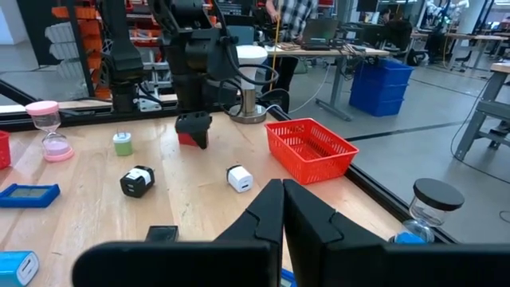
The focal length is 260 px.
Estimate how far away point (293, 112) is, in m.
3.017
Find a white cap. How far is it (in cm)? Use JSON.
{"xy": [123, 136], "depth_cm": 48.1}
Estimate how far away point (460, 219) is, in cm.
154.9
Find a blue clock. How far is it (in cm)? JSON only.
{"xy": [21, 196], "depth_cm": 35.4}
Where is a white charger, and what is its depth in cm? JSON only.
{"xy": [240, 178], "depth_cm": 39.6}
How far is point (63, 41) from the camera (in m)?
2.115
